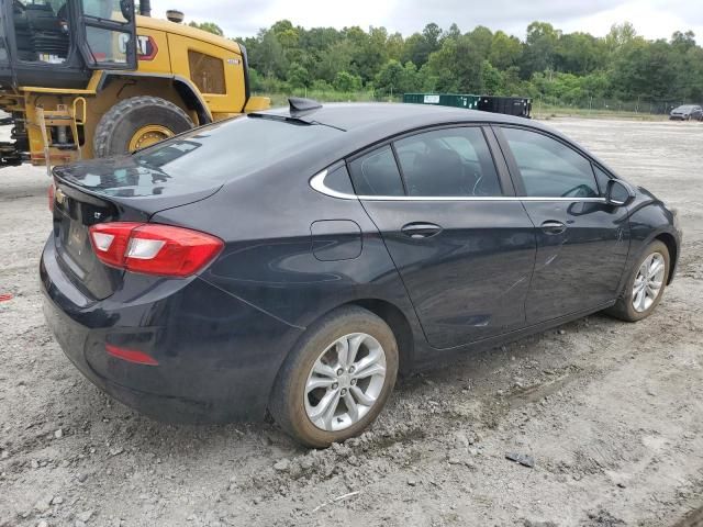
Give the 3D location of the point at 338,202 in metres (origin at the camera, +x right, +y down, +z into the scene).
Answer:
(-0.06, -0.28, 2.71)

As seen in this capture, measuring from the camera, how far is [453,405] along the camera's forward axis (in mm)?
3291

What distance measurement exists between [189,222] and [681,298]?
4.54 m

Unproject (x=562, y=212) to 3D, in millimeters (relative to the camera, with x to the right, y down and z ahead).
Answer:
(1296, -313, 3645)

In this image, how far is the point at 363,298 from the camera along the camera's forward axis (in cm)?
269

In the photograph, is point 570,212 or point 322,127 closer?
point 322,127

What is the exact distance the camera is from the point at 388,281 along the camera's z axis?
9.06 ft

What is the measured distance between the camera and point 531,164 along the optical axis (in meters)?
3.62

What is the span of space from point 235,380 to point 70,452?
947 millimetres

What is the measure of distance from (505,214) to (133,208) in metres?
1.96

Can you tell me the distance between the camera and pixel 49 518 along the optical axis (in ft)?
7.68

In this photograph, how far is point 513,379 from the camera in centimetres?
363

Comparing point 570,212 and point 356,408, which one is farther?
point 570,212

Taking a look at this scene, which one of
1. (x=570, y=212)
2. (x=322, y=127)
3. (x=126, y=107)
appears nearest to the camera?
(x=322, y=127)

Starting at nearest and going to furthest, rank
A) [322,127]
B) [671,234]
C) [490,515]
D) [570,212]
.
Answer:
[490,515] → [322,127] → [570,212] → [671,234]

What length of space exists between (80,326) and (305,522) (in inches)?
48.0

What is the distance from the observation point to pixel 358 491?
2578 millimetres

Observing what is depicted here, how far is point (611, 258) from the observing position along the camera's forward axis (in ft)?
13.2

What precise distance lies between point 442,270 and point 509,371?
1119 millimetres

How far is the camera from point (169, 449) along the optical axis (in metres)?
2.80

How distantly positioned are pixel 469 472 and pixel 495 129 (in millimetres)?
1938

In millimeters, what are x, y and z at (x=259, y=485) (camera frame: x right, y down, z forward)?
(-398, 965, 2580)

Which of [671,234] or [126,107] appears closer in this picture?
[671,234]
